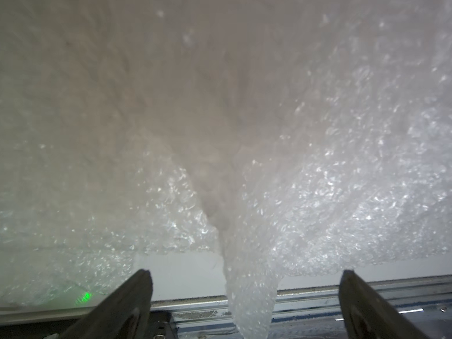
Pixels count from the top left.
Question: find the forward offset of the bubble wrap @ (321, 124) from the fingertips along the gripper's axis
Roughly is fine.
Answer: 5 cm

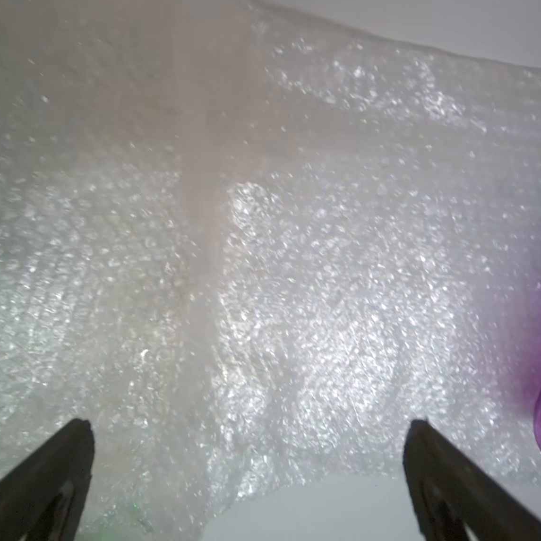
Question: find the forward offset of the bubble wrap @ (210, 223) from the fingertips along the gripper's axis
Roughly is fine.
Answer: 14 cm

